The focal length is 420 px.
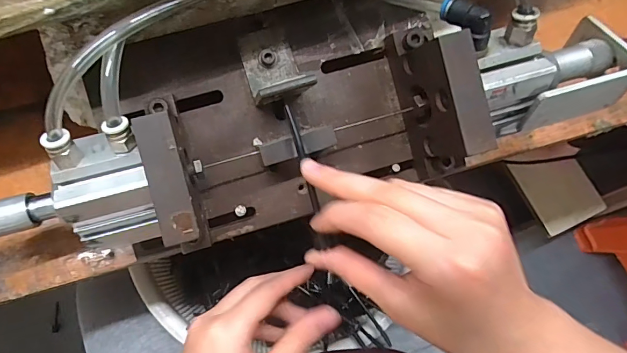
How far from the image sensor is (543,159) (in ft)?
3.04

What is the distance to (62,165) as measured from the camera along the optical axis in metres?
0.21

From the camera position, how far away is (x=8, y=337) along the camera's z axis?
2.932 ft

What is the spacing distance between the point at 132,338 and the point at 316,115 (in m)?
0.35

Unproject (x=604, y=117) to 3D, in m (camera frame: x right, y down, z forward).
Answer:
(0.238, -0.049, 0.371)

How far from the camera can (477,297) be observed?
0.19m

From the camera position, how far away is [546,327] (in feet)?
0.72

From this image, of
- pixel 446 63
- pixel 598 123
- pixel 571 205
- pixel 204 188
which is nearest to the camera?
pixel 446 63

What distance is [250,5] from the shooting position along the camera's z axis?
11.82 inches

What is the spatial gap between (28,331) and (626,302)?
137.6 centimetres

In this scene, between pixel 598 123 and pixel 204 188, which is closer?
pixel 204 188

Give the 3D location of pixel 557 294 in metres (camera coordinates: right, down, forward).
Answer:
(0.582, 0.283, 1.085)

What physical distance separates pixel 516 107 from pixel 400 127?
0.07m

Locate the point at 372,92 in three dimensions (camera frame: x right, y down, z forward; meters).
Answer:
(0.042, -0.062, 0.307)

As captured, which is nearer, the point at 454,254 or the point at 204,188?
the point at 454,254

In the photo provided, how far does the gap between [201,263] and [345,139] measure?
27.5 centimetres

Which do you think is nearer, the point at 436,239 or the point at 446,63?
the point at 436,239

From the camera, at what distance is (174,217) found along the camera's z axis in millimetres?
215

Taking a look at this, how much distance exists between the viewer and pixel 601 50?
11.67 inches

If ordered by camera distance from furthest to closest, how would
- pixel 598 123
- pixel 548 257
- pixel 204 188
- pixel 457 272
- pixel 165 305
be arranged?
pixel 548 257 → pixel 165 305 → pixel 598 123 → pixel 204 188 → pixel 457 272

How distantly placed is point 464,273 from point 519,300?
1.72 inches

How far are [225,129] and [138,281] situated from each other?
264 mm

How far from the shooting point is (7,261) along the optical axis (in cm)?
28.4
